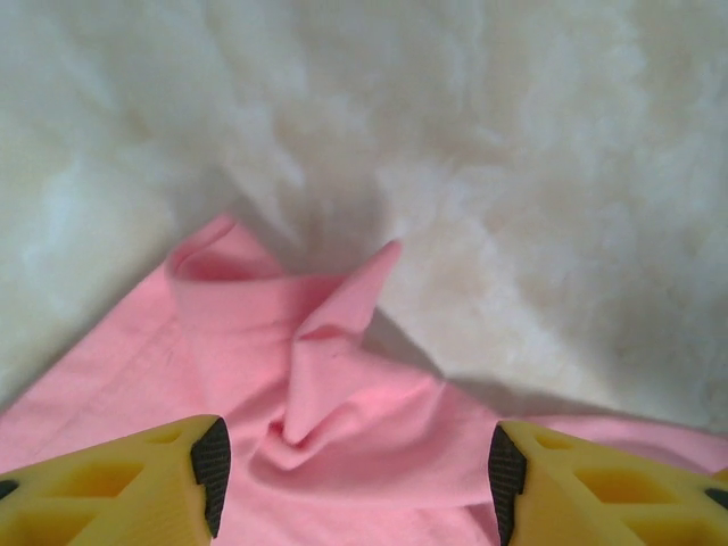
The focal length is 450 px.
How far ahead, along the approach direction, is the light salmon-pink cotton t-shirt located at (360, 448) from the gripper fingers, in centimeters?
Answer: The approach-axis offset between the TCP and the light salmon-pink cotton t-shirt is 5.9 centimeters.
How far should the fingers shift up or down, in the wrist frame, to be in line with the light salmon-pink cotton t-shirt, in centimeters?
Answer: In the wrist camera image, the vertical offset of the light salmon-pink cotton t-shirt from the gripper's pointing line is 6.6 centimeters down.
